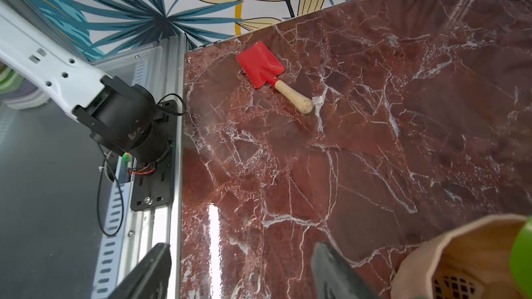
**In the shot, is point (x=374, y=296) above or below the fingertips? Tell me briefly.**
Point (x=374, y=296) appears below the fingertips in the shot.

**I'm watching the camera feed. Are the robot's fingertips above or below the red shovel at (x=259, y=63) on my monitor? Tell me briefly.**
In the photo, the robot's fingertips are below the red shovel at (x=259, y=63).

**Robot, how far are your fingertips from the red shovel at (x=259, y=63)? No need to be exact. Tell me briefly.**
Estimated at 38 centimetres.

